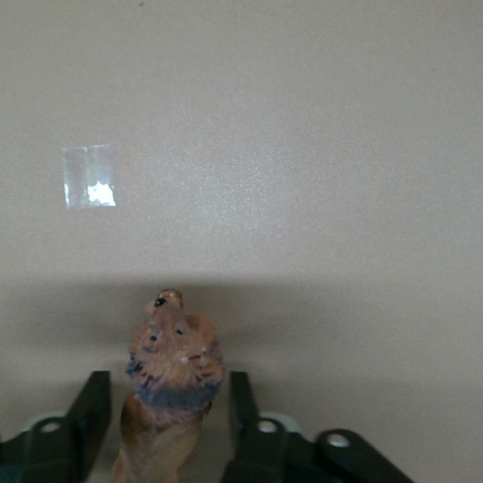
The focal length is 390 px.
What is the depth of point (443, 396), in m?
0.182
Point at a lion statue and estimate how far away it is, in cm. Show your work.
Location: (169, 361)
Opposite edges: (131, 384), (216, 395)
Size in pixels = √((216 - 131)² + (395 - 384)²) = 86 px
Physical size ≈ 2.6 cm
Depth = focal length · physical size / size in pixels = 390 · 2.6 / 86 = 11.8 cm
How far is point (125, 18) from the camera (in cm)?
18.4
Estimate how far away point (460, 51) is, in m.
0.182
